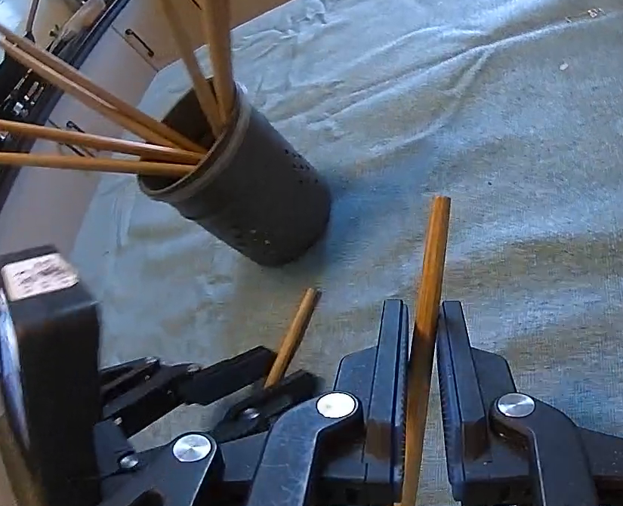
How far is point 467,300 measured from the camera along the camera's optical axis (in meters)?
0.216

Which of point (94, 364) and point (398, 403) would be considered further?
point (94, 364)

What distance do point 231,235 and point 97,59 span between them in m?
1.227

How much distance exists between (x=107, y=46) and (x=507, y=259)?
1.395 metres

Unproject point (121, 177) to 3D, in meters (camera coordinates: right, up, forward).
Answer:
(-0.243, 0.086, 0.544)

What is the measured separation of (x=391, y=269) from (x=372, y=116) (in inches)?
4.85

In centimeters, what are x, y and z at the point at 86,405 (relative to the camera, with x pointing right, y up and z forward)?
(-7.3, -4.9, 13.0)

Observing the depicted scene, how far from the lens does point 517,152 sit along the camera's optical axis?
0.767 ft

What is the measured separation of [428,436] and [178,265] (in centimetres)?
25.1

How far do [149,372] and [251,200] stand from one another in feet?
0.371

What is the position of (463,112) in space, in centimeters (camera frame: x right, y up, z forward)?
(9.4, 8.8, 26.9)

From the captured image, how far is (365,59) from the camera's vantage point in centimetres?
35.6

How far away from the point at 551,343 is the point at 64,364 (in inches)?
7.37

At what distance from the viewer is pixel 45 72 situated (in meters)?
0.238

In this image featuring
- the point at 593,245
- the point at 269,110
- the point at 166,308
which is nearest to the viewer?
the point at 593,245

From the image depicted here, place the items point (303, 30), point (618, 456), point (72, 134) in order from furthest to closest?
1. point (303, 30)
2. point (72, 134)
3. point (618, 456)

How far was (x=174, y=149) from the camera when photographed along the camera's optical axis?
10.49 inches

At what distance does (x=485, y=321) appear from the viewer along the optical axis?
0.673ft

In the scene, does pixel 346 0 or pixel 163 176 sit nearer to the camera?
pixel 163 176

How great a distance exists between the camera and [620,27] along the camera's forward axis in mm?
221

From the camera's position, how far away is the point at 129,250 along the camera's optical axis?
441 mm

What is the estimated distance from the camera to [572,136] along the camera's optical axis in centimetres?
21.6

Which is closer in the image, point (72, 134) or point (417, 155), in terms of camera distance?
point (72, 134)
